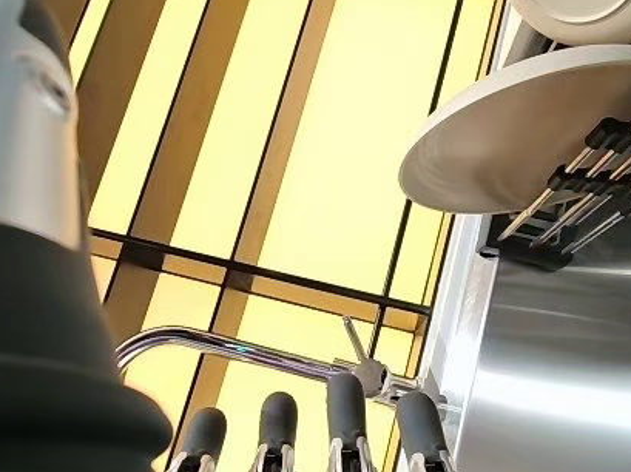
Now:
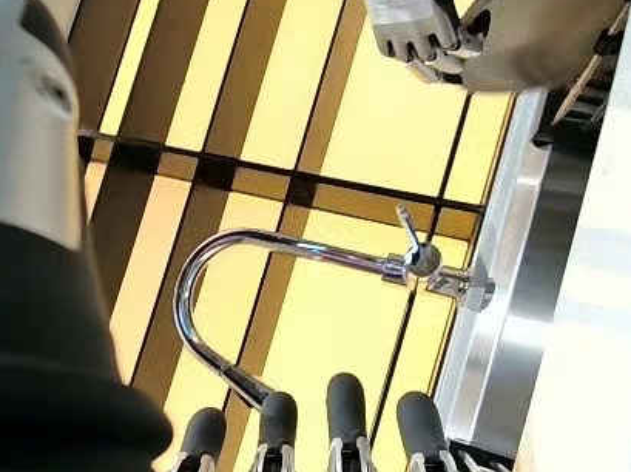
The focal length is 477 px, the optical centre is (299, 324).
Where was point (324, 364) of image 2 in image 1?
out of view
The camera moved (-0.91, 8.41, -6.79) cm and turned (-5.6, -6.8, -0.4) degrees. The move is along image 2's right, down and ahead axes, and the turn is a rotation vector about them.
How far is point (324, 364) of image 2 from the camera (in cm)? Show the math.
Same point in image 1: out of view, so can't triangulate
Estimated depth ≈ 79.0 cm
